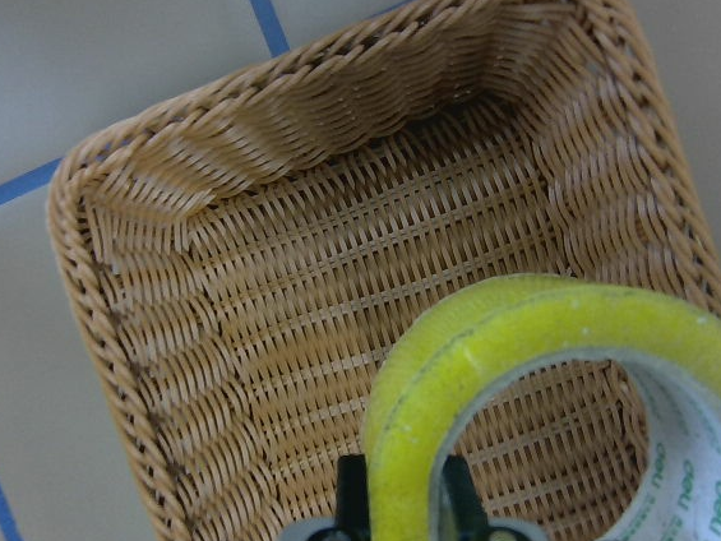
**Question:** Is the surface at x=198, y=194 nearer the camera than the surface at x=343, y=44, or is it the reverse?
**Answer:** the surface at x=343, y=44

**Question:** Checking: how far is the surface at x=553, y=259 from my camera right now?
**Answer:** 28.4 cm

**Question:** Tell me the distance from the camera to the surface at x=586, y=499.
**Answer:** 28.8 cm

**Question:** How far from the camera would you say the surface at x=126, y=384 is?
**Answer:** 24.1 cm

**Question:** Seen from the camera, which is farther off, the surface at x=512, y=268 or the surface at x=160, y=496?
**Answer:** the surface at x=512, y=268

